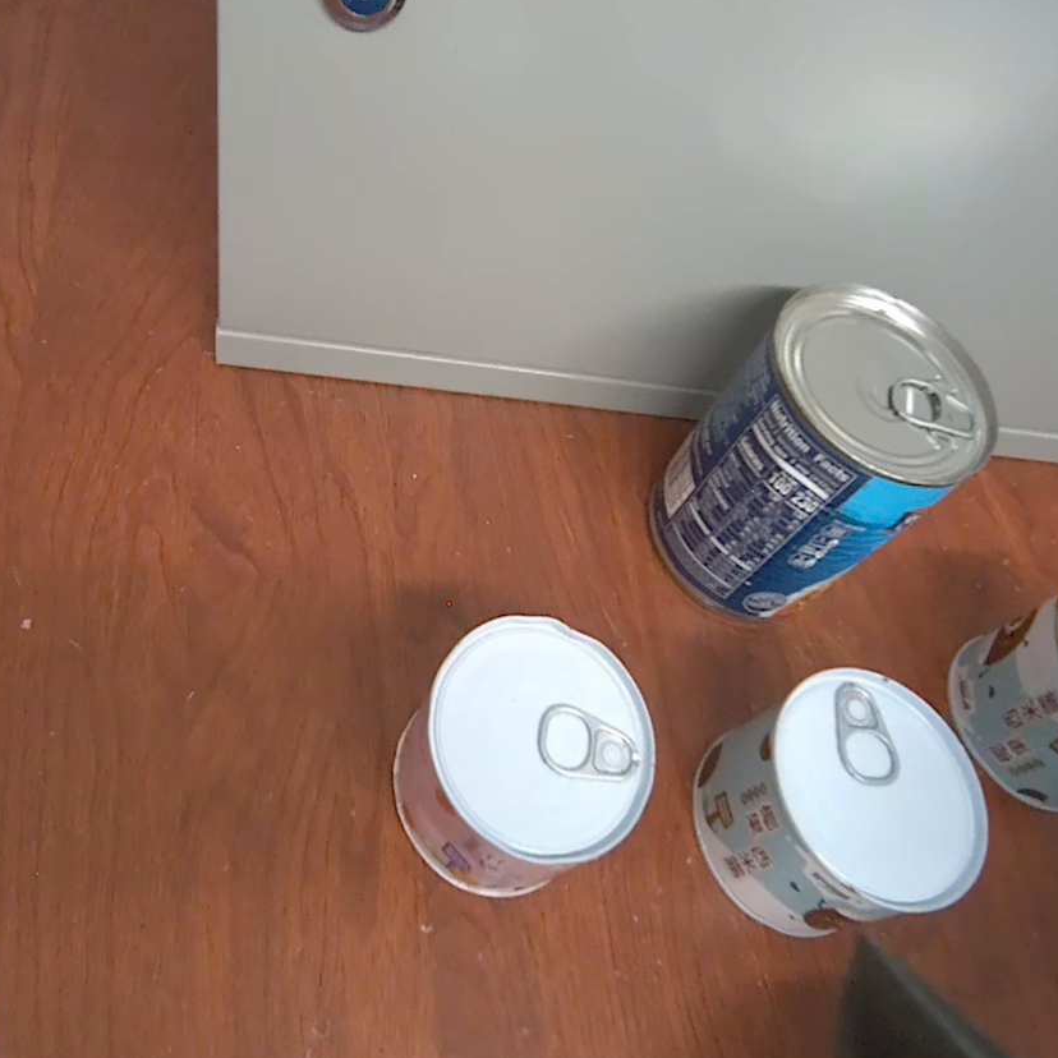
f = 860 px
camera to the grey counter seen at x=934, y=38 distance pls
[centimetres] 27.3 centimetres
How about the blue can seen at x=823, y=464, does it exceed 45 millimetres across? Yes
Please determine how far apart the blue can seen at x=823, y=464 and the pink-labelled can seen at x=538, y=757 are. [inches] 5.4 inches
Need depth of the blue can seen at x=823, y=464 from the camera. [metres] 0.299 metres
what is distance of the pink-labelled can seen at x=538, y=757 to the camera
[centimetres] 27.2 centimetres
